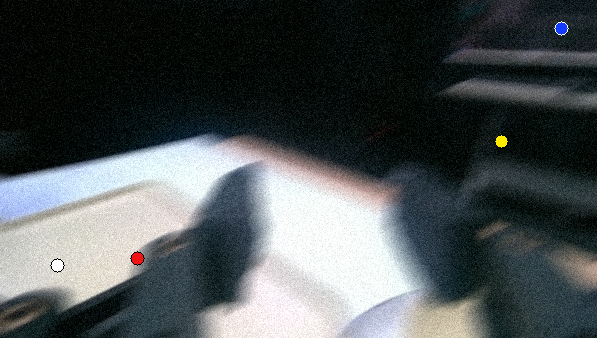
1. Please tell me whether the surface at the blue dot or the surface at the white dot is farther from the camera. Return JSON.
{"answer": "surface at the blue dot"}
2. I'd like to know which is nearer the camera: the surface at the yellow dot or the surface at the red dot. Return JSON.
{"answer": "surface at the red dot"}
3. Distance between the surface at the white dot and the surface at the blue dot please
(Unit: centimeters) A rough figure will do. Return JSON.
{"answer_cm": 173}
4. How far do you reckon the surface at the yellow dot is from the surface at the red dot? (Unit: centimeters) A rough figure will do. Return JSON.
{"answer_cm": 181}
